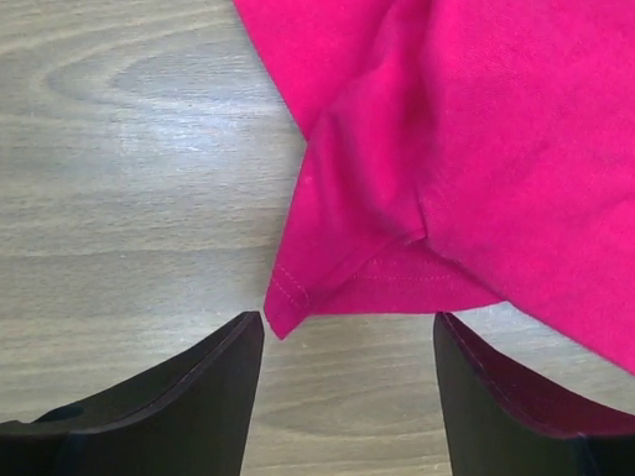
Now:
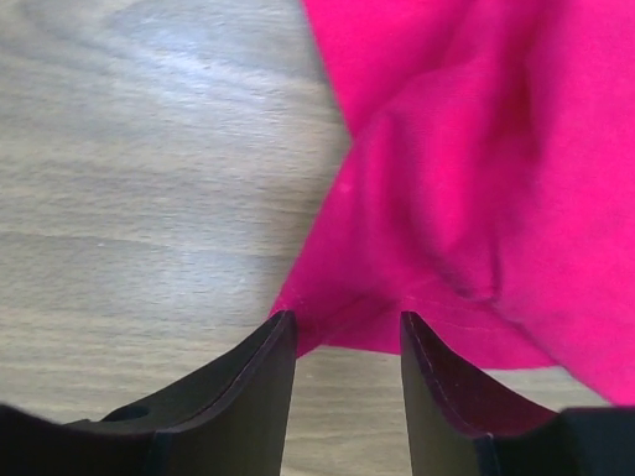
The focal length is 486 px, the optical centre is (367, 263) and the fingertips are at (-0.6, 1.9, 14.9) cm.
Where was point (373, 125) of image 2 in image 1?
[319, 126]
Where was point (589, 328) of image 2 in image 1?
[518, 262]
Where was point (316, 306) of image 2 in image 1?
[303, 280]
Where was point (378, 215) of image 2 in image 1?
[335, 194]
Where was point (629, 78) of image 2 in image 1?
[498, 61]
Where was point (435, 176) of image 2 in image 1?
[368, 153]
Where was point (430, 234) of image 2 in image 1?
[372, 198]
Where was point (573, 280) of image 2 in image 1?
[493, 220]
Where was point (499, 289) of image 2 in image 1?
[427, 228]
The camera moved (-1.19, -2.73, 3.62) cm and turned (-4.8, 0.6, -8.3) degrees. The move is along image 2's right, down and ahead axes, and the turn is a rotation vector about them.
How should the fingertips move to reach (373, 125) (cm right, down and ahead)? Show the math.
In image 1: (319, 126)
Lens distortion: small
With the camera's turn undone = (319, 126) rotated by (4.8, -0.6, 8.3) degrees = (336, 75)
Shift in y = 75 - 125 = -50 px
Pixels from centre = 75 - 263 = -188 px
Depth = (focal length * move down - pixels from centre * move ahead) / shift = (486 * (-2.73) - (-188) * 3.62) / (-50) = (-1326.78 - (-680.56)) / (-50) = -646.22 / (-50) = 12.9 cm
Right of the camera = (x - centre x) * depth / focal length = (373 - 367) * 12.9 / 486 = 0.2 cm
Down from the camera = (y - centre y) * depth / focal length = (125 - 263) * 12.9 / 486 = -3.7 cm
From the fingertips = (right, down, depth) - fingertips = (0.2, -3.7, 12.9) - (-0.6, 1.9, 14.9) = (0.8, -5.6, -2.0) cm
Would closing now pinch that exact spot? no
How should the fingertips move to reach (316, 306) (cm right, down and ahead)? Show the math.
In image 1: (303, 280)
Lens distortion: small
With the camera's turn undone = (303, 280) rotated by (4.8, -0.6, 8.3) degrees = (299, 230)
Shift in y = 230 - 306 = -76 px
Pixels from centre = 230 - 263 = -33 px
Depth = (focal length * move down - pixels from centre * move ahead) / shift = (486 * (-2.73) - (-33) * 3.62) / (-76) = (-1326.78 - (-119.46)) / (-76) = -1207.32 / (-76) = 15.9 cm
Right of the camera = (x - centre x) * depth / focal length = (316 - 367) * 15.9 / 486 = -1.7 cm
Down from the camera = (y - centre y) * depth / focal length = (306 - 263) * 15.9 / 486 = 1.4 cm
From the fingertips = (right, down, depth) - fingertips = (-1.7, 1.4, 15.9) - (-0.6, 1.9, 14.9) = (-1.1, -0.5, 1.0) cm
Would closing now pinch that exact spot? maybe
